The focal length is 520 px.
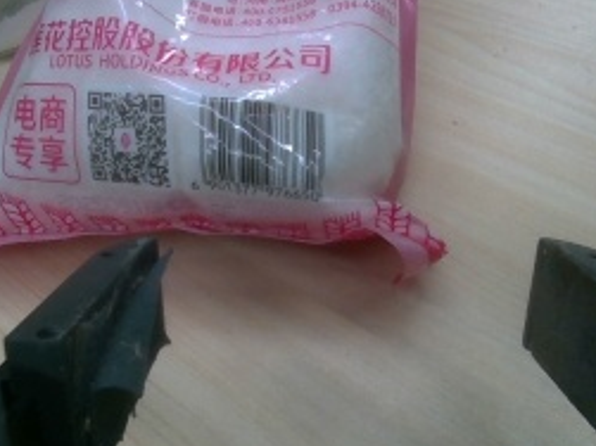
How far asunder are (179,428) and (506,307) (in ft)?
0.293

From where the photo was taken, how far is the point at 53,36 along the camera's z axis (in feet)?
0.444

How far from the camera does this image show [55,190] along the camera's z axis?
0.443 feet

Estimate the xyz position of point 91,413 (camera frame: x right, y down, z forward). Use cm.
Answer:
(-2.7, 2.5, 6.6)

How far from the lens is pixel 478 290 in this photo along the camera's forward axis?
0.457ft

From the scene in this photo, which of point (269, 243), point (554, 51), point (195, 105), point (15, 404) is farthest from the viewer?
point (554, 51)

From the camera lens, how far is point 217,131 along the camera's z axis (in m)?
0.123

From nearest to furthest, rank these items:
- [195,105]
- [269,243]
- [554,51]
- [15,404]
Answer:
[15,404] < [195,105] < [269,243] < [554,51]

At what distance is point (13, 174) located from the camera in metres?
0.136

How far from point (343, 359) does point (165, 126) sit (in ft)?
0.239

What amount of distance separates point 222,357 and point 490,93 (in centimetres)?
12.8

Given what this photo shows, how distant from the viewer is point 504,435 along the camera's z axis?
0.118 metres

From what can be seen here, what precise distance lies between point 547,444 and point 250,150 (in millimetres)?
96

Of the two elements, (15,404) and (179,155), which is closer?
(15,404)

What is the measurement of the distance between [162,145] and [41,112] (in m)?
0.035

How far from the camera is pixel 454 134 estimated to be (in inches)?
6.78

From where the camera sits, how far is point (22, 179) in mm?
135

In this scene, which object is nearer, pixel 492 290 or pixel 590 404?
pixel 590 404

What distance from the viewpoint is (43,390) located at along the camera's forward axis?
0.061m

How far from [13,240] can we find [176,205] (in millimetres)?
55

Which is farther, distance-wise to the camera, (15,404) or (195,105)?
(195,105)

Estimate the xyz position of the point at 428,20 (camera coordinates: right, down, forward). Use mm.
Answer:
(52, -81, 207)

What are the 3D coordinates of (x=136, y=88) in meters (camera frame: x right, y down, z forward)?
(-0.039, -0.033, 0.125)
